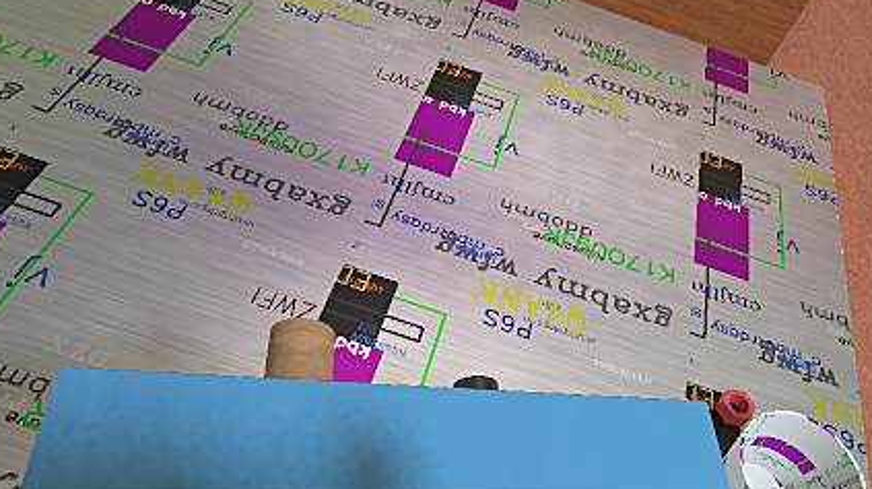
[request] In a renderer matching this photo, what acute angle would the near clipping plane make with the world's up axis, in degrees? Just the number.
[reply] 50
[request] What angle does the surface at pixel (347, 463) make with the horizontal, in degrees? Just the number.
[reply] 0
